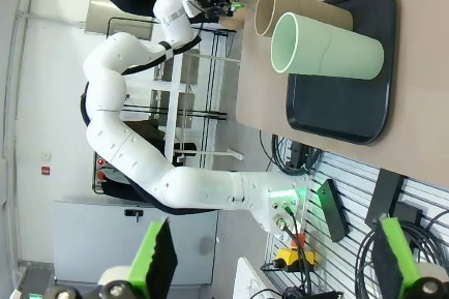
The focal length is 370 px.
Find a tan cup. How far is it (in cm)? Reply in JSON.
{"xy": [277, 2], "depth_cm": 55.7}
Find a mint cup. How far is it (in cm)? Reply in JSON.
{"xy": [309, 47], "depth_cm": 48.3}
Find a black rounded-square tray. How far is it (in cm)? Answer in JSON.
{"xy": [345, 109], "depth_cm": 63.7}
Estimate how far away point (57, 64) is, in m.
3.959
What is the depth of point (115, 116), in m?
1.072
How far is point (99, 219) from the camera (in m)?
3.929
